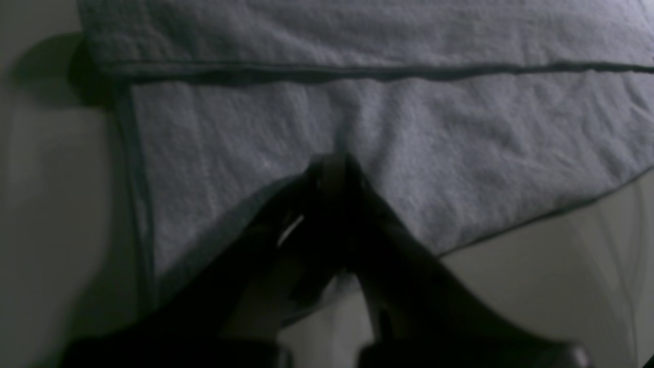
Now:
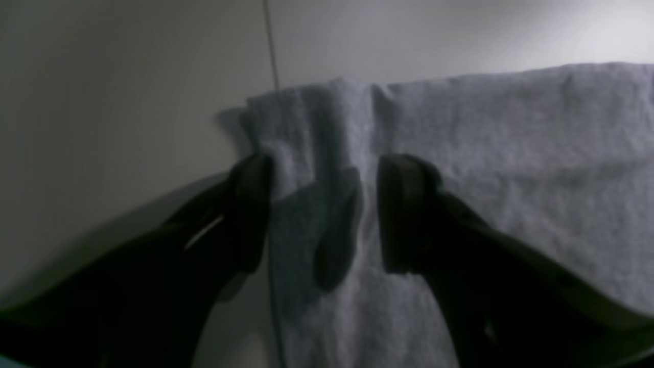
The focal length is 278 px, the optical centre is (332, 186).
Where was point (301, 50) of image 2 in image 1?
out of view
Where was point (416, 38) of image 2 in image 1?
out of view
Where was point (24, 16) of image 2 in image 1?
out of view
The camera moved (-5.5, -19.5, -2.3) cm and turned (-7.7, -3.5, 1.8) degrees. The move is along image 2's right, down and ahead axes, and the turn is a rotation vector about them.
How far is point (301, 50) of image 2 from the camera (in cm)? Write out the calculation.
In image 1: out of view, so can't triangulate
Depth ≈ 12.1 cm
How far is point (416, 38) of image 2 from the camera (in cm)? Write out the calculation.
In image 1: out of view, so can't triangulate
Depth ≈ 13.2 cm
